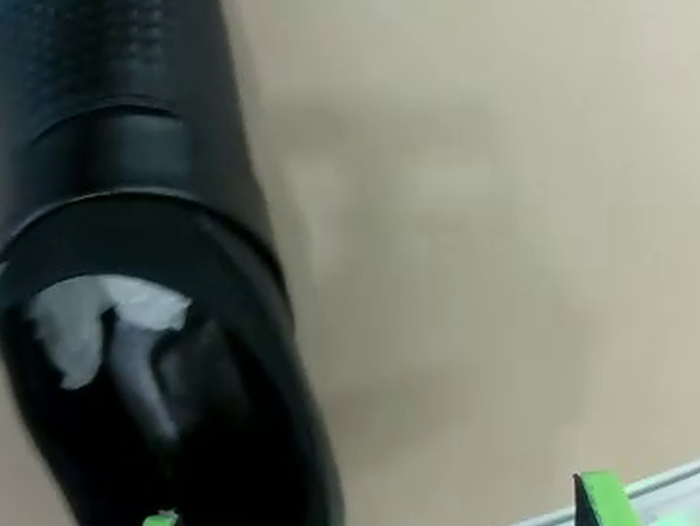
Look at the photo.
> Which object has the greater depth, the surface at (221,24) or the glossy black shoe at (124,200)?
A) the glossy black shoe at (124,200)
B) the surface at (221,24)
B
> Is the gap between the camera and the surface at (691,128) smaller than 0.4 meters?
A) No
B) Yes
B
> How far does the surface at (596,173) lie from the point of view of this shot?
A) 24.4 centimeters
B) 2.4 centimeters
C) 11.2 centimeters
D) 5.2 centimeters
A
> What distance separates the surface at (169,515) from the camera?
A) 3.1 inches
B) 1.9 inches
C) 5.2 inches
C
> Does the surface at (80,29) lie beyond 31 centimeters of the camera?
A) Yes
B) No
B
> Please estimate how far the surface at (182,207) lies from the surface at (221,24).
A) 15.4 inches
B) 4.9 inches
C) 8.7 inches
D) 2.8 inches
D
